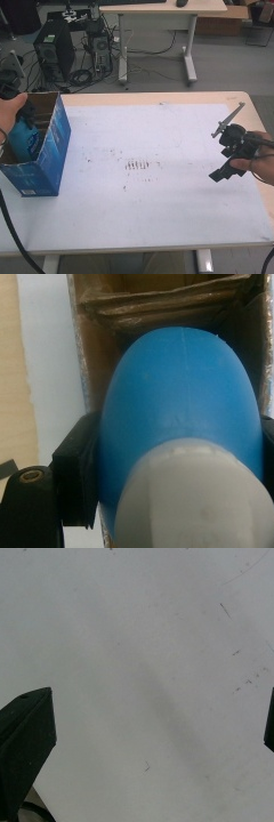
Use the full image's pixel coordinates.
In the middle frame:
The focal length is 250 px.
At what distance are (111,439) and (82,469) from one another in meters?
0.01

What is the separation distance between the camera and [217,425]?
0.247ft

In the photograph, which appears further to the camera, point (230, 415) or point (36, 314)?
point (36, 314)

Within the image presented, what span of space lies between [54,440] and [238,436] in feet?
0.97

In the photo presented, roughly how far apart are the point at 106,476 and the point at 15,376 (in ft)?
1.02

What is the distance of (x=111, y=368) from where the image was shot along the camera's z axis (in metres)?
0.18

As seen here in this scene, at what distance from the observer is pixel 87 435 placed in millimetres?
88

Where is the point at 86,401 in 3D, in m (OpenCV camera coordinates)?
(-0.029, -0.006, 0.143)

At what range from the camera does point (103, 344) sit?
17.3 centimetres

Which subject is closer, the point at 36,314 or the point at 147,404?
the point at 147,404

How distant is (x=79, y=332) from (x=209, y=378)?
0.09 meters

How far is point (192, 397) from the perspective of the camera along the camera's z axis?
77 mm

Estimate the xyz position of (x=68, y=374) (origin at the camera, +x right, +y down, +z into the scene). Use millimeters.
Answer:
(-86, -46, 322)

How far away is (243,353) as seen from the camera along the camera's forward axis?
0.502ft

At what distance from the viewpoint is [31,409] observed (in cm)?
34.4

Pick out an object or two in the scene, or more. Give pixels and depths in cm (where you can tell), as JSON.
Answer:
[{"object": "bottle", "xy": [182, 405], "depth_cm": 7.6}, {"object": "white cap", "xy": [193, 501]}]

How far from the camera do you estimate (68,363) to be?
320 millimetres

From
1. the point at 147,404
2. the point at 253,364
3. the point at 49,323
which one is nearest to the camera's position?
the point at 147,404
